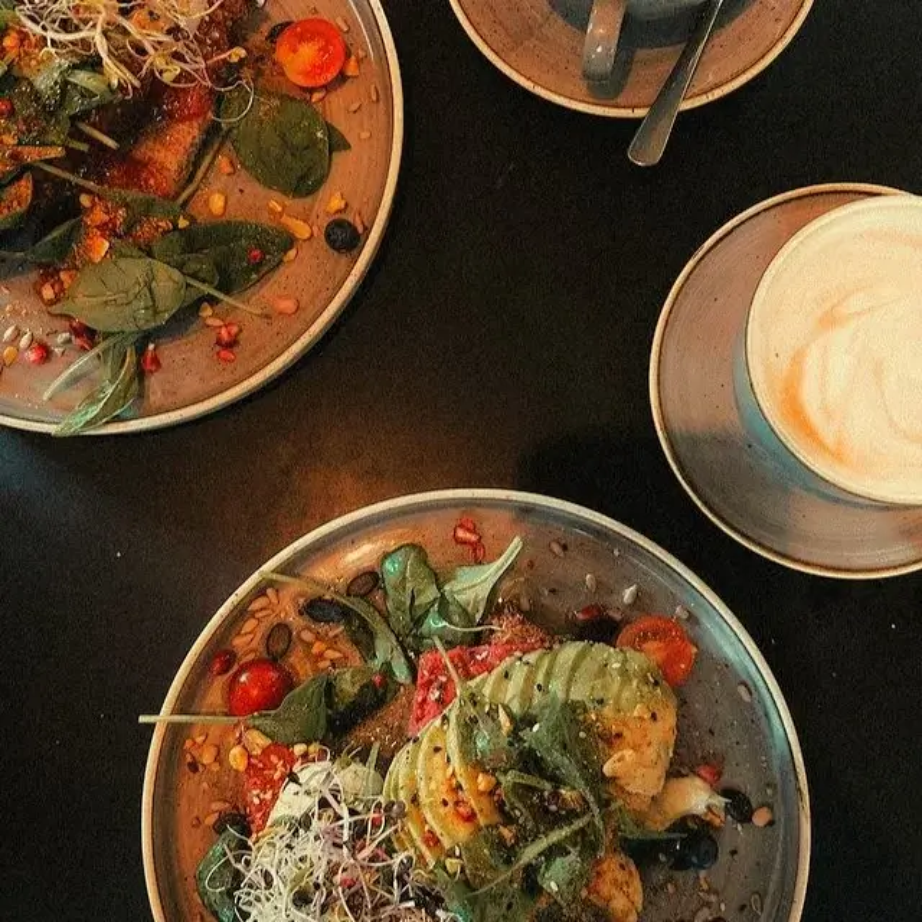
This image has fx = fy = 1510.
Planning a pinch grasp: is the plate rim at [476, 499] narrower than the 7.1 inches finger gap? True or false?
false
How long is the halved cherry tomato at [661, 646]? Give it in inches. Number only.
1.2
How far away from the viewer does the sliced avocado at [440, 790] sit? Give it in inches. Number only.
22.7
